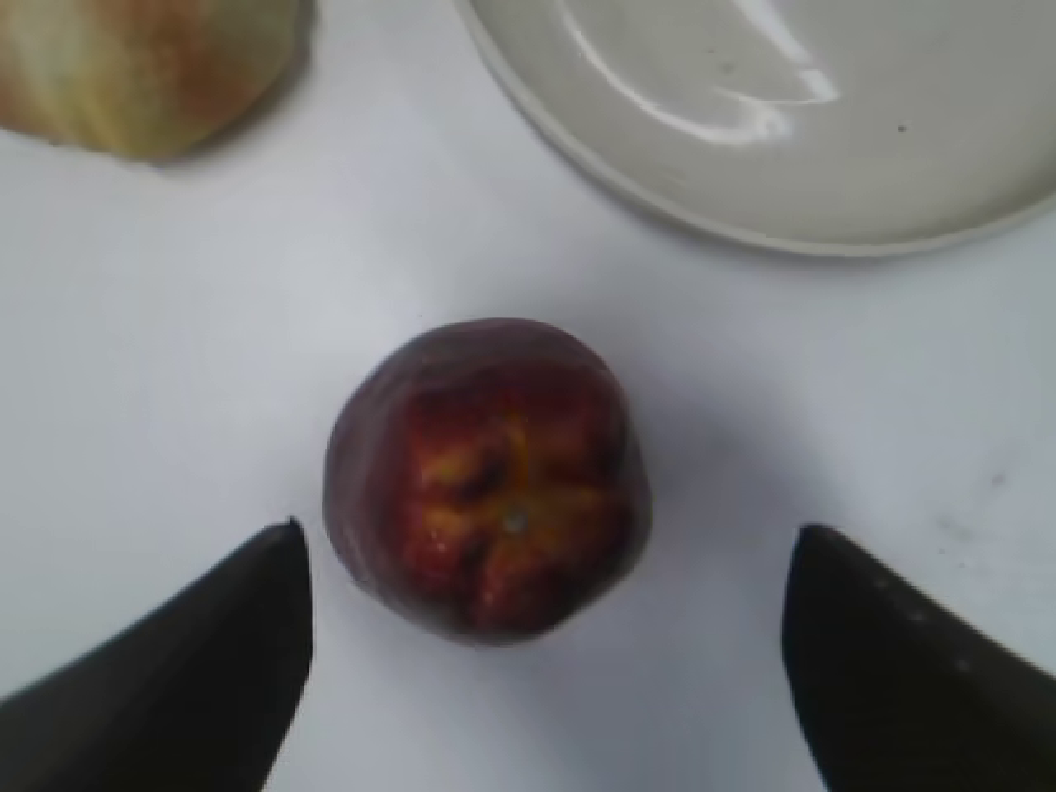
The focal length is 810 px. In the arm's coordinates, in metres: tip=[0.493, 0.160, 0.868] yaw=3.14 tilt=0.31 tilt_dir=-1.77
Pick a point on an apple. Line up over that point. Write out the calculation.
Apple: pixel (485, 477)
Going straight down, the gripper lands at: (537, 557)
Error right in the image ~ -0.009 m
Error up in the image ~ 0.013 m
Image right, in the arm's axes = (cos(yaw), sin(yaw)) = (cos(3.14), sin(3.14)) = (-1.000, 0.002)
Image up, in the arm's axes = (-sin(yaw), cos(yaw)) = (-0.002, -1.000)
Move = error right * image right + error up * image up = -0.009 * (-1.000, 0.002) + 0.013 * (-0.002, -1.000) = (0.009, -0.013) m
Target = tip + move = (0.493, 0.160) + (0.009, -0.013) = (0.502, 0.147) m
Distance to move = sqrt(0.009**2 + (-0.013)**2) = 0.016 m
Lined up already (within 0.02 m)? 0.016 < 0.02, so yes
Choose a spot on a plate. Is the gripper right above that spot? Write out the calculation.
Plate: pixel (794, 213)
Going straight down, the gripper lands at: (537, 557)
Error right in the image ~ 0.068 m
Error up in the image ~ 0.065 m
Image right, in the arm's axes = (cos(yaw), sin(yaw)) = (cos(3.14), sin(3.14)) = (-1.000, 0.002)
Image up, in the arm's axes = (-sin(yaw), cos(yaw)) = (-0.002, -1.000)
Move = error right * image right + error up * image up = 0.068 * (-1.000, 0.002) + 0.065 * (-0.002, -1.000) = (-0.068, -0.065) m
Target = tip + move = (0.493, 0.160) + (-0.068, -0.065) = (0.425, 0.095) m
Distance to move = sqrt((-0.068)**2 + (-0.065)**2) = 0.094 m
Lined up (within 0.02 m)? 0.094 >= 0.02, so no
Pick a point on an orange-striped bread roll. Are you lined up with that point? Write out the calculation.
Orange-striped bread roll: pixel (149, 73)
Going straight down, the gripper lands at: (537, 557)
Error right in the image ~ -0.075 m
Error up in the image ~ 0.087 m
Image right, in the arm's axes = (cos(yaw), sin(yaw)) = (cos(3.14), sin(3.14)) = (-1.000, 0.002)
Image up, in the arm's axes = (-sin(yaw), cos(yaw)) = (-0.002, -1.000)
Move = error right * image right + error up * image up = -0.075 * (-1.000, 0.002) + 0.087 * (-0.002, -1.000) = (0.075, -0.087) m
Target = tip + move = (0.493, 0.160) + (0.075, -0.087) = (0.568, 0.073) m
Distance to move = sqrt(0.075**2 + (-0.087)**2) = 0.115 m
Lined up (within 0.02 m)? 0.115 >= 0.02, so no
